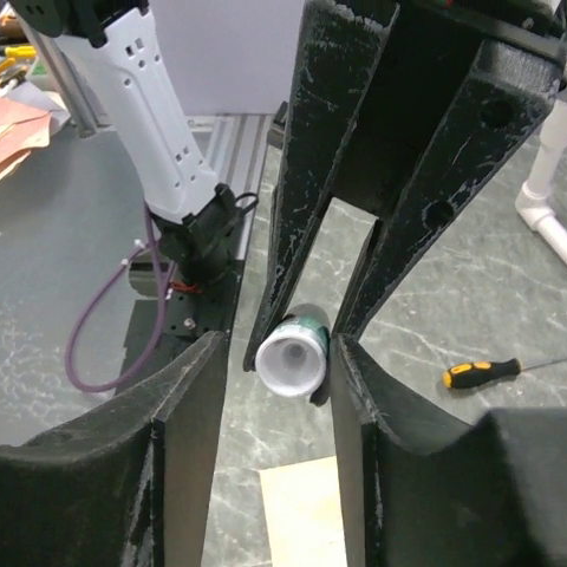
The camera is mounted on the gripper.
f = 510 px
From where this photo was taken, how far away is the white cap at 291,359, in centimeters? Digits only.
14.8
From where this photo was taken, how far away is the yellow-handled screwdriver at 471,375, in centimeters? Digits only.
53.8
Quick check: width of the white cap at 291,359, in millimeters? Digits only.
20
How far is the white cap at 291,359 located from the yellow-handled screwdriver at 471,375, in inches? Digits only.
17.2
